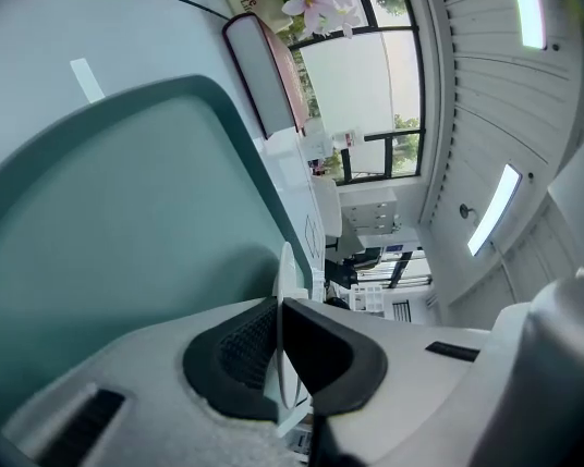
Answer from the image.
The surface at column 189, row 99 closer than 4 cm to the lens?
No.
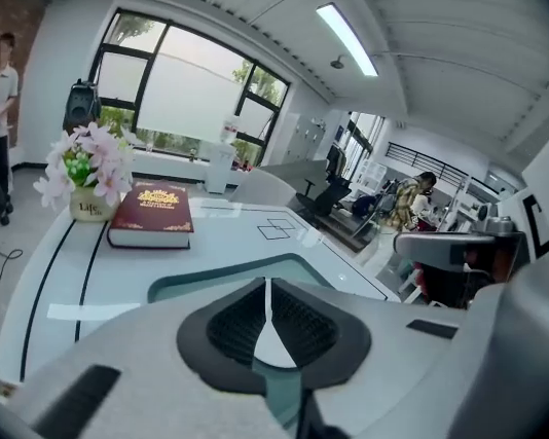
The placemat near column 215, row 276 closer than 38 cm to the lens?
Yes.
